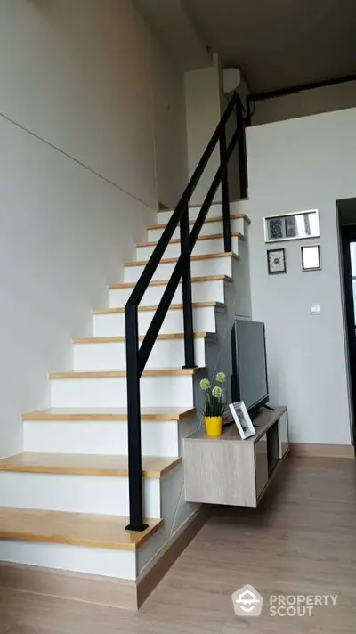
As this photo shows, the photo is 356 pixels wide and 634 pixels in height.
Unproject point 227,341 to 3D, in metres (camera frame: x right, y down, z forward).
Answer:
(0.32, 0.16, 3.17)

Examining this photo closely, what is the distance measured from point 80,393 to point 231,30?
14.0ft

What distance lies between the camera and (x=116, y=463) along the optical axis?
2121mm

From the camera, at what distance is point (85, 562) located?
183 centimetres

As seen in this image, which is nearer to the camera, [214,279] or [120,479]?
[120,479]

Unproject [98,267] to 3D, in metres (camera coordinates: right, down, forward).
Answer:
(-0.55, -0.34, 3.37)

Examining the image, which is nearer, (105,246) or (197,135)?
(105,246)

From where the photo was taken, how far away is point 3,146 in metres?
2.47

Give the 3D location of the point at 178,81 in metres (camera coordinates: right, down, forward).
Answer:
(0.00, -2.62, 5.46)

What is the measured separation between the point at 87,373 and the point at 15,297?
1.86 ft

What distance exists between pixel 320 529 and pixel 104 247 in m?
2.23

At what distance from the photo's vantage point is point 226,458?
7.29 ft

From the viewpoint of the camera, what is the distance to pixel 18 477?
7.02ft

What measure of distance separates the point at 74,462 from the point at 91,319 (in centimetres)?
124

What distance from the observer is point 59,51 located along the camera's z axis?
3.08m

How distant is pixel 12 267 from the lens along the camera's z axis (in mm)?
2457

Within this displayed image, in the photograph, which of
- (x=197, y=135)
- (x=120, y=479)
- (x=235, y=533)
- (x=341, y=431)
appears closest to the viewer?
(x=120, y=479)

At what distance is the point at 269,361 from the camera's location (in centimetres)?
402

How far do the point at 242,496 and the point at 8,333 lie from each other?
4.42 feet

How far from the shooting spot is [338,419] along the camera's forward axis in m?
3.81

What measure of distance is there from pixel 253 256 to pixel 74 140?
173 centimetres

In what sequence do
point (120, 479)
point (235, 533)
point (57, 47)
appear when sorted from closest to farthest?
point (120, 479) < point (235, 533) < point (57, 47)

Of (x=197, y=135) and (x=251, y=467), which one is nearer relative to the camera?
(x=251, y=467)
